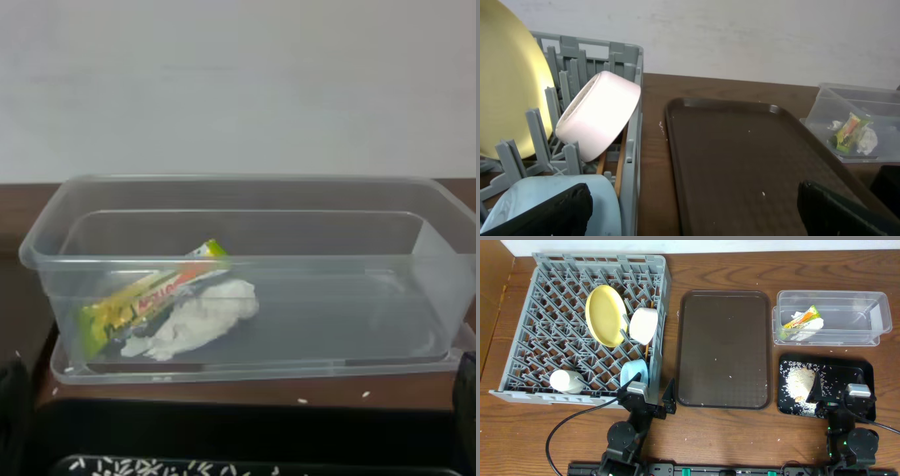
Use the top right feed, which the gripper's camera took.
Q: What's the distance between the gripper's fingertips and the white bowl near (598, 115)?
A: 0.173 metres
